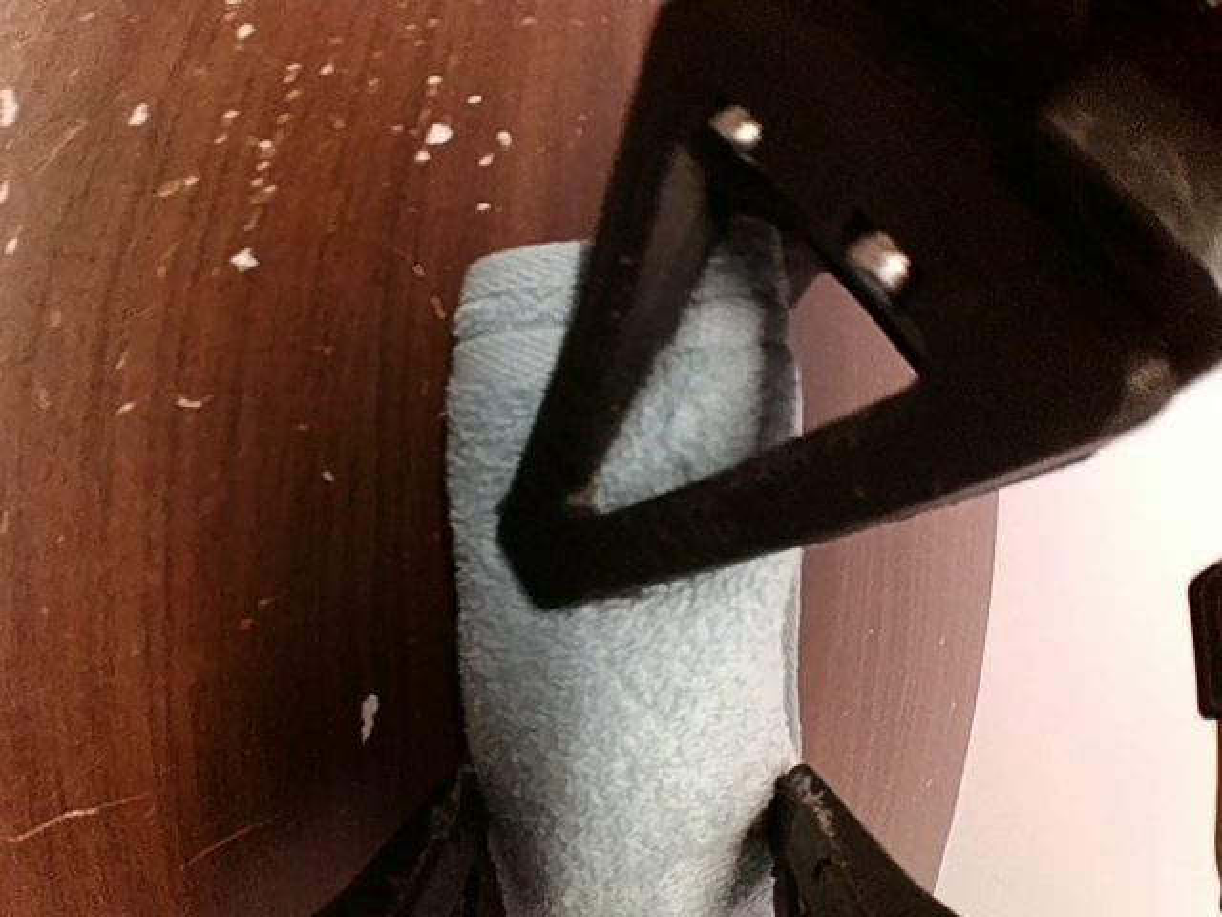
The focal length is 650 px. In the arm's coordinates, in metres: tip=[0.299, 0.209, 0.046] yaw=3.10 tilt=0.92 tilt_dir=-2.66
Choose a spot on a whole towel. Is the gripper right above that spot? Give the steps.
Whole towel: at (634, 721)
Where the gripper would land: (630, 801)
Error right in the picture ≈ -0.008 m
Error up in the picture ≈ 0.019 m
Picture right, in the arm's axes = (cos(yaw), sin(yaw)) = (cos(3.10), sin(3.10)) = (-0.999, 0.042)
Picture up, in the arm's axes = (-sin(yaw), cos(yaw)) = (-0.042, -0.999)
Move = error right * picture right + error up * picture up = -0.008 * (-0.999, 0.042) + 0.019 * (-0.042, -0.999) = (0.007, -0.019) m
Goal = tip + move = (0.299, 0.209) + (0.007, -0.019) = (0.306, 0.190) m
Length of the move = sqrt(0.007^2 + (-0.019)^2) = 0.02025 m
Lined up (within 0.02 m)? 0.02025 >= 0.02, so no
